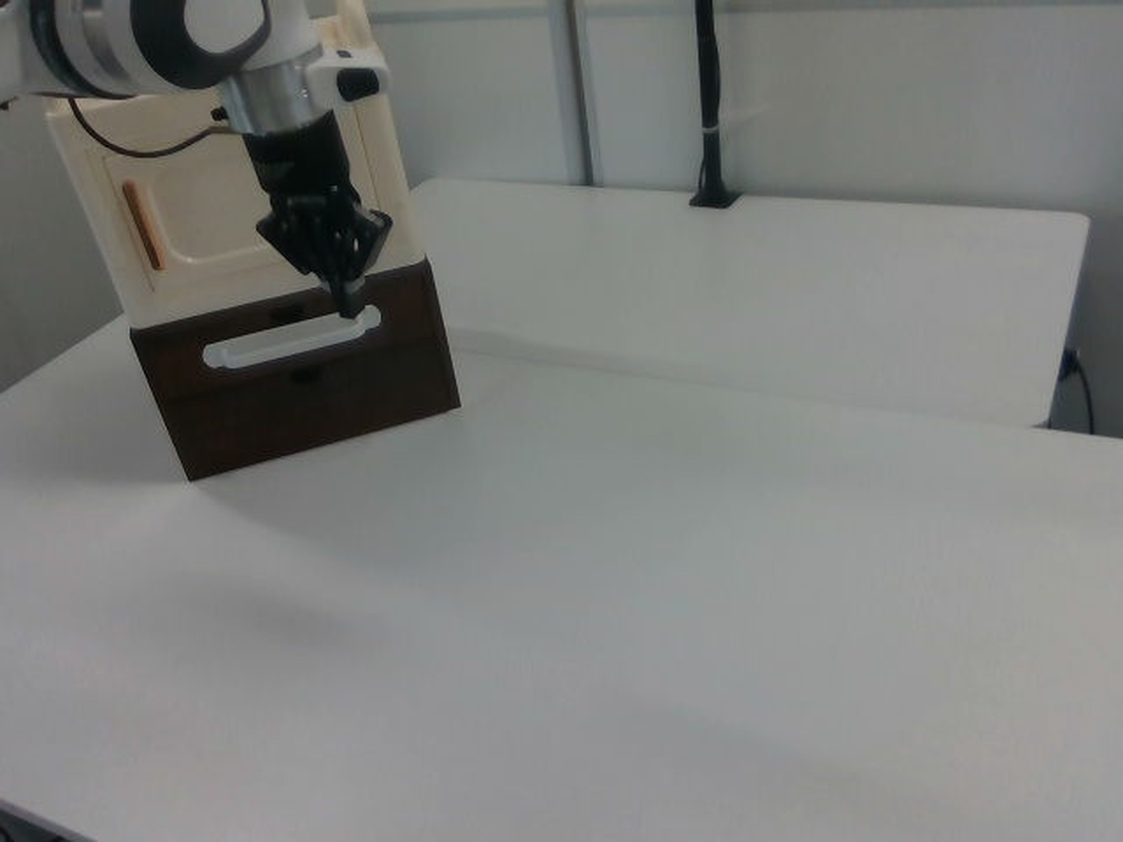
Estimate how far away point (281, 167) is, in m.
0.840
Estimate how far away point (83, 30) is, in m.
0.707
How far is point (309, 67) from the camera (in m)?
0.806
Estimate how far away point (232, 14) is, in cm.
72.4
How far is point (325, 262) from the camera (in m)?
0.918
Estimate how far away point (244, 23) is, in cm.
73.3
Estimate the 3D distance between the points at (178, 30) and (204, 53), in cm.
2.2
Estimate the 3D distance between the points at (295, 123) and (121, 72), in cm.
14.3
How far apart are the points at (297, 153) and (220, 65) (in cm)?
11.5
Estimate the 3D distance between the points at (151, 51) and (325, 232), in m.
0.221
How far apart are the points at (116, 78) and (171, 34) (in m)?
0.061
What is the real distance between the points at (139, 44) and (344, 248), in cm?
25.4
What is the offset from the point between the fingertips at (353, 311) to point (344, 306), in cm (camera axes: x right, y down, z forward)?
-0.5, -0.3, -1.5
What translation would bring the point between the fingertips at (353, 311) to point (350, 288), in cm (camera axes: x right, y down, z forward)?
0.2, -1.7, -2.5
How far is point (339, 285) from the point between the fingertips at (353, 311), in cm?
3.5
